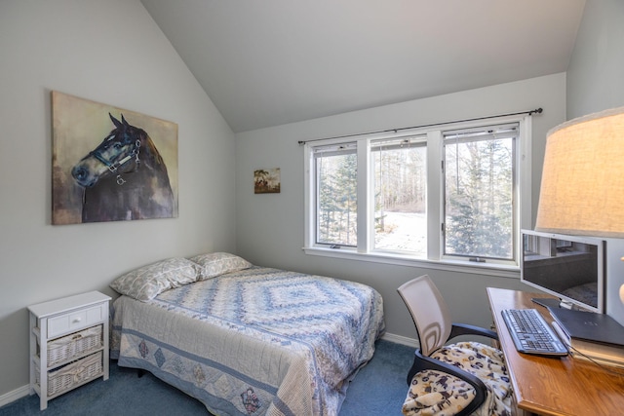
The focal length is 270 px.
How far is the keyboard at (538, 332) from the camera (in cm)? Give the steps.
Edges: (501, 311), (567, 355)
Physical size ~ 34.1 cm
Size in the image = sqrt((567 - 501)**2 + (355 - 311)**2) = 79 px
Distance = focal length * physical size / size in the image = 270 * 34.1 / 79 = 116.5 cm
